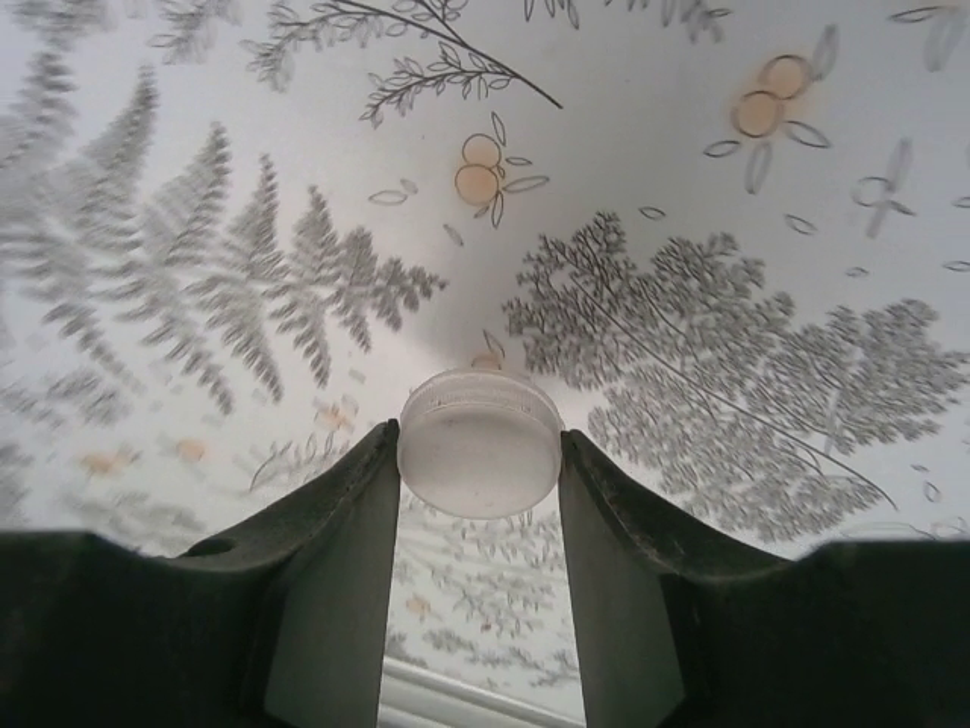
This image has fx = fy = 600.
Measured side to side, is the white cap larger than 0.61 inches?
Yes
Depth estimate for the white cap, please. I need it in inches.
The white cap is at a depth of 5.3 inches.
